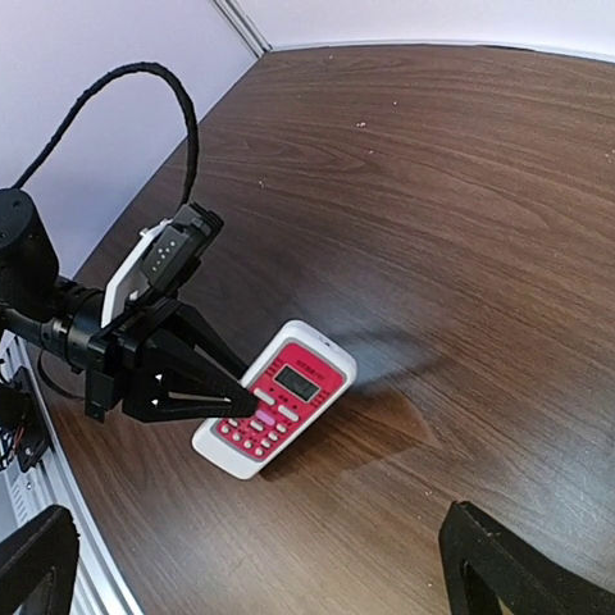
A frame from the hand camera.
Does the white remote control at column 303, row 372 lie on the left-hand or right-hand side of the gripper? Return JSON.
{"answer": "right"}

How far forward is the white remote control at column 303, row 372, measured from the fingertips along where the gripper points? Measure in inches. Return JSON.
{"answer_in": 6.3}

